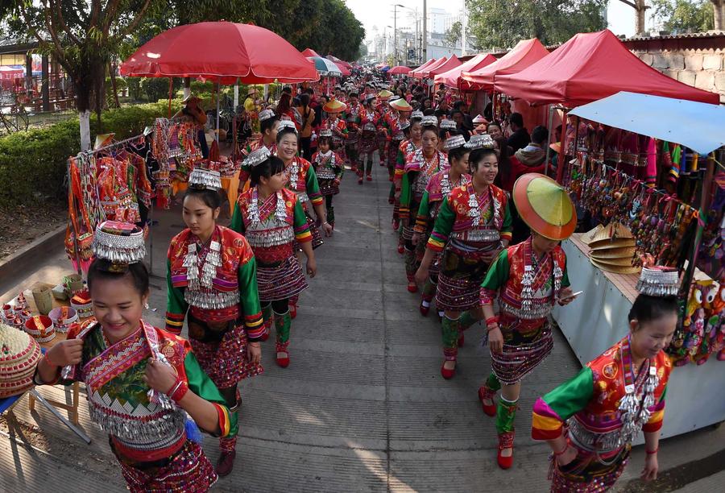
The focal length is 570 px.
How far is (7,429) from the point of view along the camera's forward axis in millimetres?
3930

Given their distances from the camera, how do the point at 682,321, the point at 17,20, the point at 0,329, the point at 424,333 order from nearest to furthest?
the point at 0,329 → the point at 682,321 → the point at 424,333 → the point at 17,20

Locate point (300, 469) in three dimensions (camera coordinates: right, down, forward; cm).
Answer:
(-40, 144, 370)

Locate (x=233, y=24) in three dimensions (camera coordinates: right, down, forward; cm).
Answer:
(-148, -254, 654)

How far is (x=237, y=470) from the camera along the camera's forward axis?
12.0 ft

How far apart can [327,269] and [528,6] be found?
26.0 metres

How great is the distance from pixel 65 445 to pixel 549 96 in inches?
210

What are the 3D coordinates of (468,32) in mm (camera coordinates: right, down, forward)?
(7424, -14989, 40062)

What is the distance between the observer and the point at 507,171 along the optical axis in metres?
6.82

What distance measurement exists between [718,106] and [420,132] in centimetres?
408

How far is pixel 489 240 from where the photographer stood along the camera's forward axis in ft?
14.8

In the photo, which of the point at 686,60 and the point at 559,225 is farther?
the point at 686,60

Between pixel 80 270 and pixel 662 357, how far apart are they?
14.3ft

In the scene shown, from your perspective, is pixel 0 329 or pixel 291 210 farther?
pixel 291 210

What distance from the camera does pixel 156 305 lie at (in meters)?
5.83

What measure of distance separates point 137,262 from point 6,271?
535 centimetres

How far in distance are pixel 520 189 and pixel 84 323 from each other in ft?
7.94

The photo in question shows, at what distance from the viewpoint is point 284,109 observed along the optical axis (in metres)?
10.1

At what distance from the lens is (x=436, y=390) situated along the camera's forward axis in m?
4.65

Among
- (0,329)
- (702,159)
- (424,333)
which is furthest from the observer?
(424,333)

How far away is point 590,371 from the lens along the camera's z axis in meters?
2.40

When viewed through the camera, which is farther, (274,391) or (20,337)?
(274,391)

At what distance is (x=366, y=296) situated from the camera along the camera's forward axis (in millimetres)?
6512
